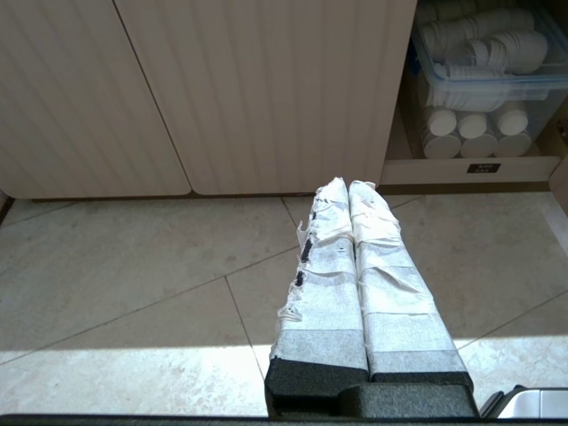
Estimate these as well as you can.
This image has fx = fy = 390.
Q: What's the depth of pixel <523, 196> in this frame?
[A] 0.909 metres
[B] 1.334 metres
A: A
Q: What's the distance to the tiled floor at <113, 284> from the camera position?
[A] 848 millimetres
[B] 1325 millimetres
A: A
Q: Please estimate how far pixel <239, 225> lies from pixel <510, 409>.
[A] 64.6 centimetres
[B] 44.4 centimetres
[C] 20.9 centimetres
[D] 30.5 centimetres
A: A
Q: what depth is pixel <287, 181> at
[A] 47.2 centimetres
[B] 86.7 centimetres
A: B
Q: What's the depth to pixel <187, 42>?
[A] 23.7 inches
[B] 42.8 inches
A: A
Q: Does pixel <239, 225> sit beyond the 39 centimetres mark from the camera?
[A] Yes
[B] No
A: A
